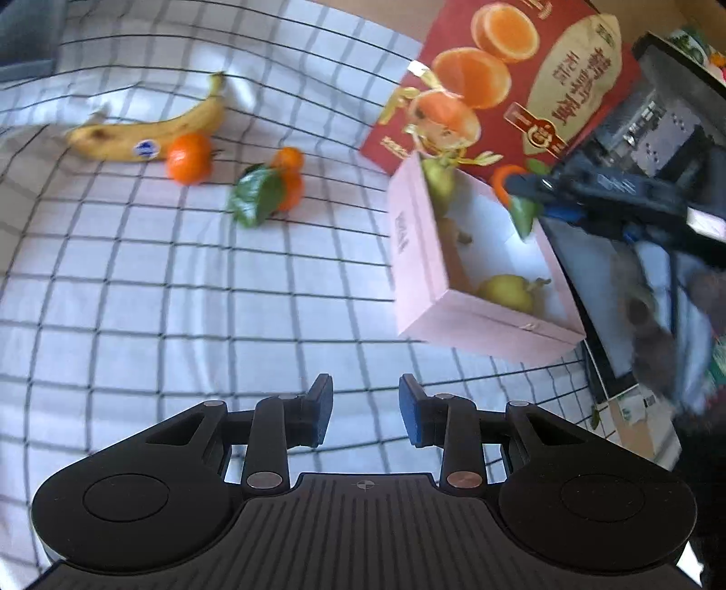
(1) Find the real distance, not the image one, between the banana at pixel (150, 132) and the checked cloth at pixel (182, 295). Report lengths in inches.
Solution: 6.4 in
(2) Depth check: is the banana at pixel (150, 132) in front of the surface at (335, 123) from the camera's point of view?
Solution: Yes
(3) Tell me the distance from the camera to the tall red fruit-printed box at pixel (504, 82). Report lengths in inches.
Solution: 11.7 in
(4) How far is the checked cloth at pixel (182, 295) from where the picture was taken in inches?
Solution: 8.3 in
